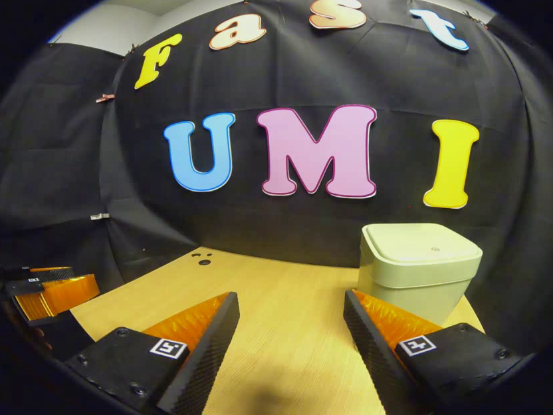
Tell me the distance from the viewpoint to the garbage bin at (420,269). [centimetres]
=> 24.9
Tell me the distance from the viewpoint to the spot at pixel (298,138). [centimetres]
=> 59.2
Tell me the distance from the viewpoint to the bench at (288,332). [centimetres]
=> 45.1
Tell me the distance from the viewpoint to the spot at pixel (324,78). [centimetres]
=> 50.2
